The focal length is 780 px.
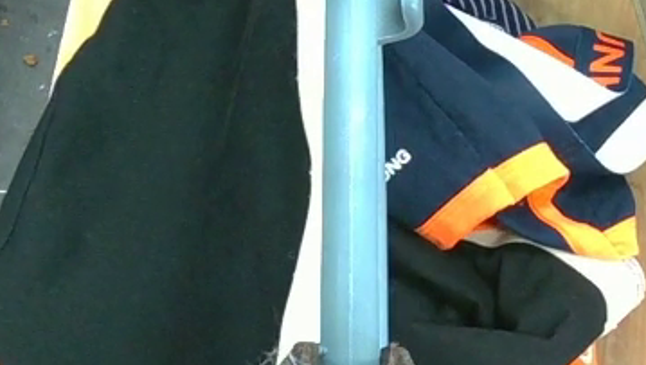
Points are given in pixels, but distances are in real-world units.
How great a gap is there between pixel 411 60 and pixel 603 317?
0.153m

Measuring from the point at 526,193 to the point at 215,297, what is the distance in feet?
0.501

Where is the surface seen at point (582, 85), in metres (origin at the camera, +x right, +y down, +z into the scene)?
(0.127, -0.047, 0.375)

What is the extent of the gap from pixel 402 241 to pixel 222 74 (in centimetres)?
12.6

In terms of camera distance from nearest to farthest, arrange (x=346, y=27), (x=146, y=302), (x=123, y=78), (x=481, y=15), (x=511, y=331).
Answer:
1. (x=346, y=27)
2. (x=511, y=331)
3. (x=146, y=302)
4. (x=123, y=78)
5. (x=481, y=15)

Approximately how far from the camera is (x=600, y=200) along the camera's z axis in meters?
0.393

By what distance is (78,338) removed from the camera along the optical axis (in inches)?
14.17

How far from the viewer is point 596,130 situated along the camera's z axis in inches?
15.34

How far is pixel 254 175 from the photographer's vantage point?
375mm

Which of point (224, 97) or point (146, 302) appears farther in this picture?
point (224, 97)

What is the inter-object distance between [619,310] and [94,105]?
0.277 metres

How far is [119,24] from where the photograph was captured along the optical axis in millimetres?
402

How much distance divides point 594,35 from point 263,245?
0.687ft

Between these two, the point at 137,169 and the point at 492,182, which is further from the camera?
the point at 137,169

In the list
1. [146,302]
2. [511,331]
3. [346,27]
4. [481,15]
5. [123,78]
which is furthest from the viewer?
[481,15]

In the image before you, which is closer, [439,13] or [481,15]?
[439,13]

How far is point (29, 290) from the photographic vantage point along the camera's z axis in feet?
1.197

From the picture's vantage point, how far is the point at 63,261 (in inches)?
14.57

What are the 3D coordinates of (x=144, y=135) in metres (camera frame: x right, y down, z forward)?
(-0.085, -0.022, 0.389)

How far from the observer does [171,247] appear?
0.373 m

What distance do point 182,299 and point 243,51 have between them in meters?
0.131

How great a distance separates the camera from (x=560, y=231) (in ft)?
1.217

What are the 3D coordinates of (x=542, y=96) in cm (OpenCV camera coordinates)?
(10.7, -4.1, 37.3)
